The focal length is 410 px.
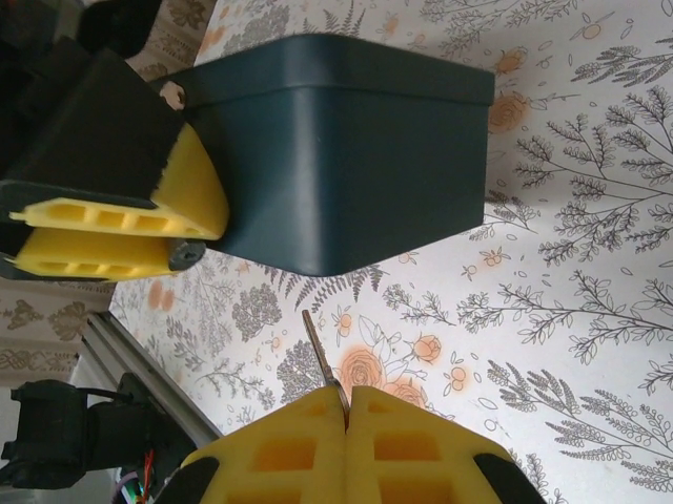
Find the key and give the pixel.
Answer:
[319,347]

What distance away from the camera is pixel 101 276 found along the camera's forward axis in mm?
170

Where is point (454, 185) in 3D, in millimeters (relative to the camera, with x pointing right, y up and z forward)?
(50, 29, 180)

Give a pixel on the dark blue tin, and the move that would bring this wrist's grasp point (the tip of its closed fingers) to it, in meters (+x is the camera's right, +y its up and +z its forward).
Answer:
(358, 147), offset (0.005, 0.070, 0.042)

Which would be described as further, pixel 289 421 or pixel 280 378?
pixel 280 378

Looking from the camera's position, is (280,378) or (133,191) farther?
(280,378)

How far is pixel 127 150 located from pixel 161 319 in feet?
1.435

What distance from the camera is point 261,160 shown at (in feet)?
0.469

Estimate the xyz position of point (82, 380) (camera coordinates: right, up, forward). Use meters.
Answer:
(-0.405, -0.204, 0.641)

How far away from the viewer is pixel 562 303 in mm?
218

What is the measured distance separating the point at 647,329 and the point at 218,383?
0.352 metres

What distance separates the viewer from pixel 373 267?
0.309 metres

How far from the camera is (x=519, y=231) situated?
0.796 feet

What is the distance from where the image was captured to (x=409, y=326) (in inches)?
10.88

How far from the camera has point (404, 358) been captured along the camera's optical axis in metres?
0.273

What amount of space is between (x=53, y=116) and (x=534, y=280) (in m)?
0.230

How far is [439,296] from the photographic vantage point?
0.267 metres

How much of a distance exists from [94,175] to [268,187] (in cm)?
5.3

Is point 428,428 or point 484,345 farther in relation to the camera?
point 484,345
